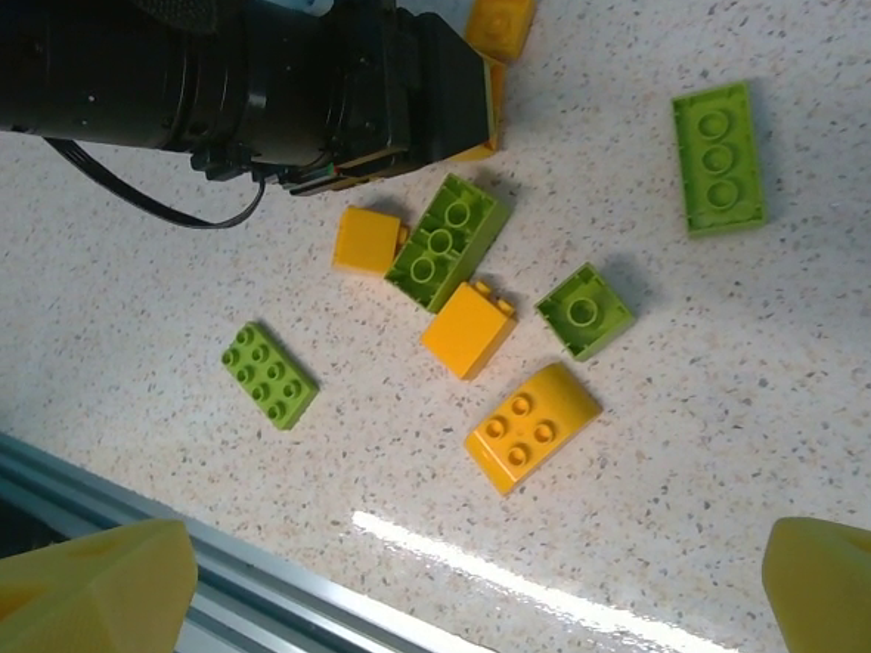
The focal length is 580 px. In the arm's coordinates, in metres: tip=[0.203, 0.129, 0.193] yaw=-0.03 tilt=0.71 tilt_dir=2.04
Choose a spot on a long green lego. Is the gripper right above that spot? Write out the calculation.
Long green lego: pixel (461, 223)
Going straight down, the gripper lands at: (630, 465)
Error right in the picture: about -0.076 m
Error up in the picture: about 0.119 m
Picture right, in the arm's axes = (cos(yaw), sin(yaw)) = (cos(-0.03), sin(-0.03)) = (1.000, -0.030)
Picture up, in the arm's axes = (-sin(yaw), cos(yaw)) = (0.030, 1.000)
Move = error right * picture right + error up * picture up = -0.076 * (1.000, -0.030) + 0.119 * (0.030, 1.000) = (-0.072, 0.121) m
Target = tip + move = (0.203, 0.129) + (-0.072, 0.121) = (0.131, 0.250) m
Distance to move = sqrt((-0.072)^2 + 0.121^2) = 0.141 m
Lined up (within 0.02 m)? 0.141 >= 0.02, so no
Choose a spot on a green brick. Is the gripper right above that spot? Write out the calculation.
Green brick: pixel (264, 371)
Going straight down, the gripper lands at: (630, 465)
Error right in the picture: about -0.205 m
Error up in the picture: about 0.050 m
Picture right, in the arm's axes = (cos(yaw), sin(yaw)) = (cos(-0.03), sin(-0.03)) = (1.000, -0.030)
Picture up, in the arm's axes = (-sin(yaw), cos(yaw)) = (0.030, 1.000)
Move = error right * picture right + error up * picture up = -0.205 * (1.000, -0.030) + 0.050 * (0.030, 1.000) = (-0.203, 0.056) m
Target = tip + move = (0.203, 0.129) + (-0.203, 0.056) = (0.000, 0.185) m
Distance to move = sqrt((-0.203)^2 + 0.056^2) = 0.211 m
Lined up (within 0.02 m)? 0.211 >= 0.02, so no
